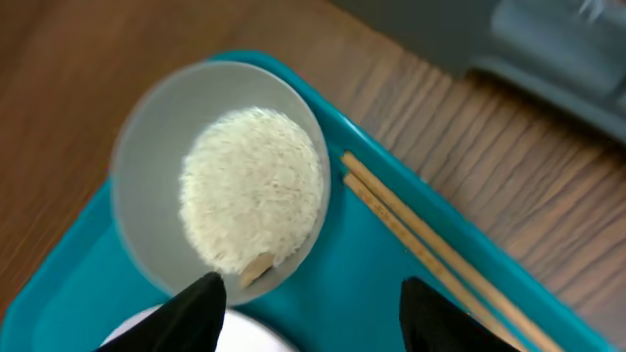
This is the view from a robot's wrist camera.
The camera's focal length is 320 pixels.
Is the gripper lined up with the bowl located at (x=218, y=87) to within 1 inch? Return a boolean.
False
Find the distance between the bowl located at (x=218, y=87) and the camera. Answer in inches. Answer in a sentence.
I'd say 6.4 inches.
